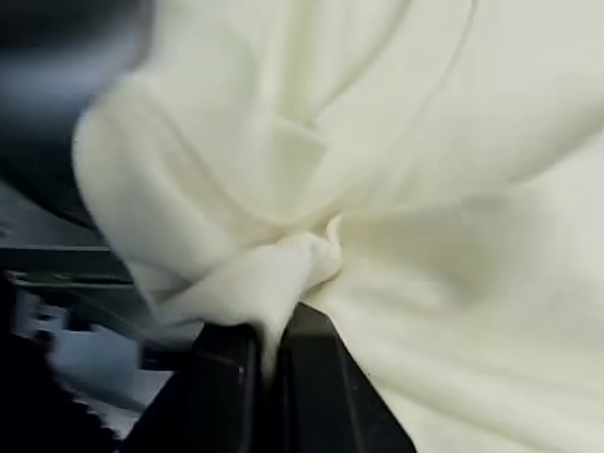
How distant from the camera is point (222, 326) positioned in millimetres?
71

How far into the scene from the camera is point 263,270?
0.075m

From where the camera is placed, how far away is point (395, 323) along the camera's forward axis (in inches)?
3.70

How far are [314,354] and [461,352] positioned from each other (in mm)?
38

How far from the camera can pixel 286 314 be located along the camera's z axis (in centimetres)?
7.2

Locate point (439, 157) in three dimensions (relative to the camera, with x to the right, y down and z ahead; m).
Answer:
(0.031, -0.015, 0.108)

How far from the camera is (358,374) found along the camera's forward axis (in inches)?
2.66

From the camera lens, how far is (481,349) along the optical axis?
8.9 cm

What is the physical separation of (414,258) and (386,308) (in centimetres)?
1.2

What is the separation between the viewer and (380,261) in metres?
0.098

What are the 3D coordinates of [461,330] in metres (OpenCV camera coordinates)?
(0.032, 0.021, 0.091)

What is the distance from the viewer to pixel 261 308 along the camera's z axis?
0.232ft

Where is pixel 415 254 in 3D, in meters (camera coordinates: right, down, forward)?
(0.024, 0.006, 0.097)

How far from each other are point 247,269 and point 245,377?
0.019 meters

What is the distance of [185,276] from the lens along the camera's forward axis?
0.075 meters
